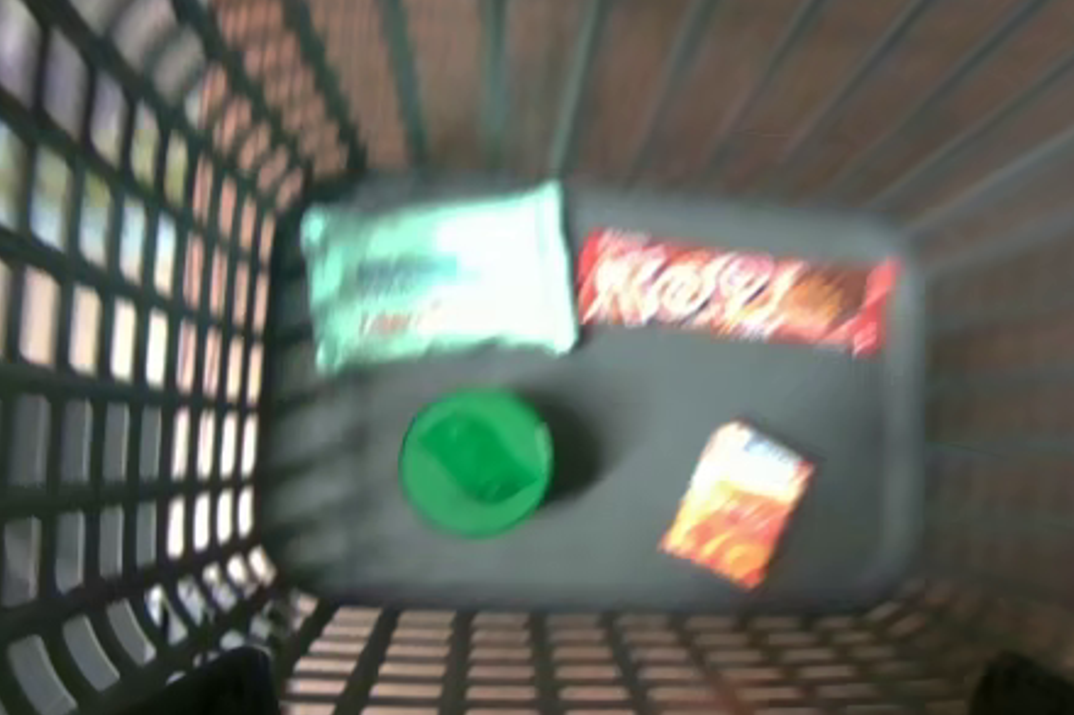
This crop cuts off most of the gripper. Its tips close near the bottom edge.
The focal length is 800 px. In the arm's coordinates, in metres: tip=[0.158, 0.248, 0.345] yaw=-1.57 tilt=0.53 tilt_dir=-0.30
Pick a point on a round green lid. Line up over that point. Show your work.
Round green lid: pixel (477, 462)
Where the gripper would land: (514, 517)
Error right in the picture ≈ -0.016 m
Error up in the picture ≈ 0.023 m
Picture right, in the arm's axes = (cos(yaw), sin(yaw)) = (cos(-1.57), sin(-1.57)) = (0.001, -1.000)
Picture up, in the arm's axes = (-sin(yaw), cos(yaw)) = (1.000, 0.001)
Move = error right × picture right + error up × picture up = -0.016 × (0.001, -1.000) + 0.023 × (1.000, 0.001) = (0.023, 0.016) m
Goal = tip + move = (0.158, 0.248) + (0.023, 0.016) = (0.181, 0.264) m
Length of the move = √(0.023² + 0.016²) = 0.028 m
Lined up already (within 0.02 m)? 0.028 ≥ 0.02, so no
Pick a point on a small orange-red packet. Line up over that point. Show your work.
Small orange-red packet: pixel (740, 501)
Where the gripper would land: (514, 517)
Error right in the picture ≈ 0.119 m
Error up in the picture ≈ 0.004 m
Picture right, in the arm's axes = (cos(yaw), sin(yaw)) = (cos(-1.57), sin(-1.57)) = (0.001, -1.000)
Picture up, in the arm's axes = (-sin(yaw), cos(yaw)) = (1.000, 0.001)
Move = error right × picture right + error up × picture up = 0.119 × (0.001, -1.000) + 0.004 × (1.000, 0.001) = (0.004, -0.119) m
Goal = tip + move = (0.158, 0.248) + (0.004, -0.119) = (0.162, 0.129) m
Length of the move = √(0.004² + (-0.119)²) = 0.119 m
Lined up already (within 0.02 m)? 0.119 ≥ 0.02, so no
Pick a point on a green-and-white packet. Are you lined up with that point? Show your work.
Green-and-white packet: pixel (433, 272)
Where the gripper would land: (514, 517)
Error right in the picture ≈ -0.041 m
Error up in the picture ≈ 0.117 m
Picture right, in the arm's axes = (cos(yaw), sin(yaw)) = (cos(-1.57), sin(-1.57)) = (0.001, -1.000)
Picture up, in the arm's axes = (-sin(yaw), cos(yaw)) = (1.000, 0.001)
Move = error right × picture right + error up × picture up = -0.041 × (0.001, -1.000) + 0.117 × (1.000, 0.001) = (0.117, 0.041) m
Goal = tip + move = (0.158, 0.248) + (0.117, 0.041) = (0.275, 0.289) m
Length of the move = √(0.117² + 0.041²) = 0.124 m
Lined up (within 0.02 m)? 0.124 ≥ 0.02, so no
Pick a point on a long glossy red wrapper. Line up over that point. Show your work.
Long glossy red wrapper: pixel (735, 291)
Where the gripper would land: (514, 517)
Error right in the picture ≈ 0.120 m
Error up in the picture ≈ 0.116 m
Picture right, in the arm's axes = (cos(yaw), sin(yaw)) = (cos(-1.57), sin(-1.57)) = (0.001, -1.000)
Picture up, in the arm's axes = (-sin(yaw), cos(yaw)) = (1.000, 0.001)
Move = error right × picture right + error up × picture up = 0.120 × (0.001, -1.000) + 0.116 × (1.000, 0.001) = (0.116, -0.120) m
Goal = tip + move = (0.158, 0.248) + (0.116, -0.120) = (0.274, 0.128) m
Length of the move = √(0.116² + (-0.120)²) = 0.167 m
Lined up already (within 0.02 m)? 0.167 ≥ 0.02, so no
